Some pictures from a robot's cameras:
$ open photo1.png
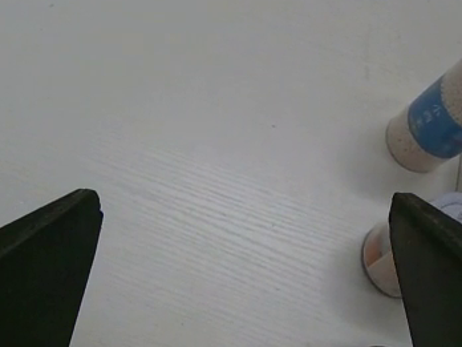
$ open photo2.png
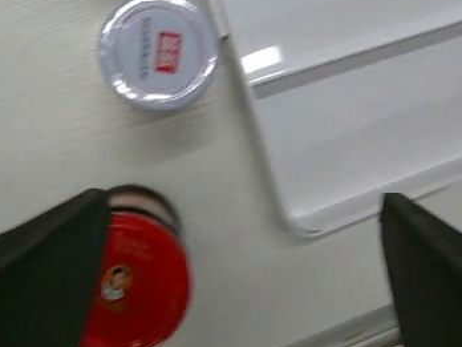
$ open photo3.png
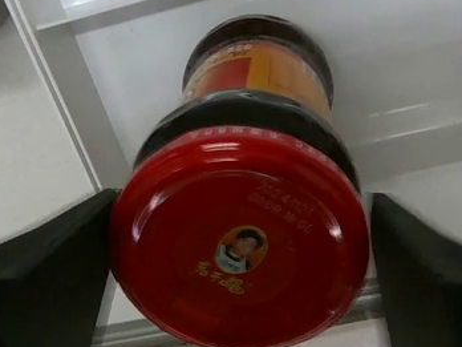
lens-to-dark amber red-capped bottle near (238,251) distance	0.127 m.
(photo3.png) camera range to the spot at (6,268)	0.092 m.
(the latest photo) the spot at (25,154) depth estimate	0.287 m.
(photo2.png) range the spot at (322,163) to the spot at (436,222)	0.263 m.
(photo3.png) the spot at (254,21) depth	0.224 m.
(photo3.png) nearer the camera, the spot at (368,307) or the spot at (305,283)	The spot at (305,283).
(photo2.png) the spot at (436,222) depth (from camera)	0.114 m.
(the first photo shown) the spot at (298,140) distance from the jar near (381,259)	0.121 m.
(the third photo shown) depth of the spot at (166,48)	0.245 m.
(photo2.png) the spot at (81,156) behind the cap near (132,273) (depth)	0.128 m.
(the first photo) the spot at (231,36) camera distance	0.463 m.
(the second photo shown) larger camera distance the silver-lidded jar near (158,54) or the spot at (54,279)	The silver-lidded jar near (158,54).
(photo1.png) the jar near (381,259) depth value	0.387 m.
